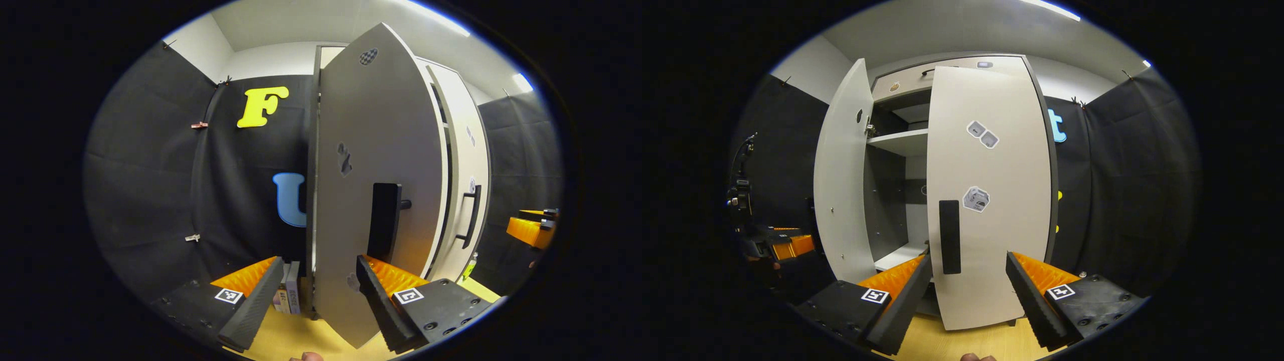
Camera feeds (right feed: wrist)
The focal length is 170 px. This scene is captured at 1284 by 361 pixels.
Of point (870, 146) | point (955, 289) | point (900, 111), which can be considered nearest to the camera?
point (955, 289)

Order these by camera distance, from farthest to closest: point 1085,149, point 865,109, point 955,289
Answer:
point 1085,149 > point 865,109 > point 955,289

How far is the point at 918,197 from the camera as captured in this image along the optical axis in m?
0.673

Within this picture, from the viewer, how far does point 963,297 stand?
0.282 m

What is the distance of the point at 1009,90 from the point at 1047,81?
3.746ft

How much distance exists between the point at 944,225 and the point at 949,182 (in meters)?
0.089

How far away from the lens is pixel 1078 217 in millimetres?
856

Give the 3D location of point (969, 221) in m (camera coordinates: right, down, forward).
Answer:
(0.010, 0.078, 0.288)

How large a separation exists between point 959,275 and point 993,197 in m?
0.198

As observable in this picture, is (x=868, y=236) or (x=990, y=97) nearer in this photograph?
(x=990, y=97)

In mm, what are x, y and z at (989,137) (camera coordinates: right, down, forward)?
(49, -102, 295)

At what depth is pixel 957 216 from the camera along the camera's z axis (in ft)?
0.935

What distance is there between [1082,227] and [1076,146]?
2.065 ft

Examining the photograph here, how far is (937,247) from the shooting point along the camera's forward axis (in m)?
0.280

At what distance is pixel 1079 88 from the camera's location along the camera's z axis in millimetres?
899

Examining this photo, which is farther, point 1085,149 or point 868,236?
point 1085,149

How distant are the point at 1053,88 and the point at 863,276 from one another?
1.681 m

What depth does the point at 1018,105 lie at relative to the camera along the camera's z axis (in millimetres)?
305

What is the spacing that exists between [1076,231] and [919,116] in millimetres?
1197

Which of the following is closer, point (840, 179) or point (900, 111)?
point (840, 179)

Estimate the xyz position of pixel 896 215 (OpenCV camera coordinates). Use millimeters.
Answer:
(-270, 144, 595)

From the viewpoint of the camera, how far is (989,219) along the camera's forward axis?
0.957 feet

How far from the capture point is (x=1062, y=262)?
2.802 feet
